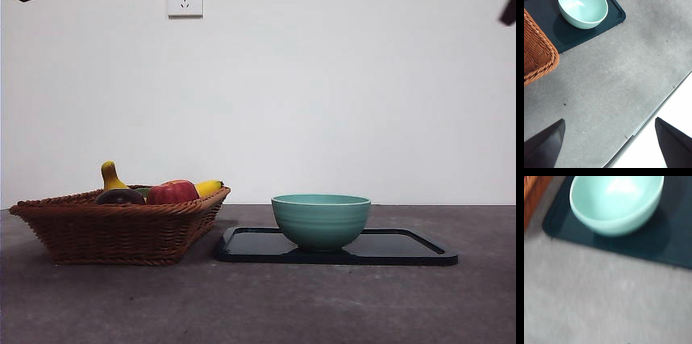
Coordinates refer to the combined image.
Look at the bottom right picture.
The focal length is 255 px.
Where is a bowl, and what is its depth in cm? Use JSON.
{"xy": [618, 192], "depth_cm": 37.9}
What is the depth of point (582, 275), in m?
0.360
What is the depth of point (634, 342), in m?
0.300
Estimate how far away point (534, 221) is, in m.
0.432
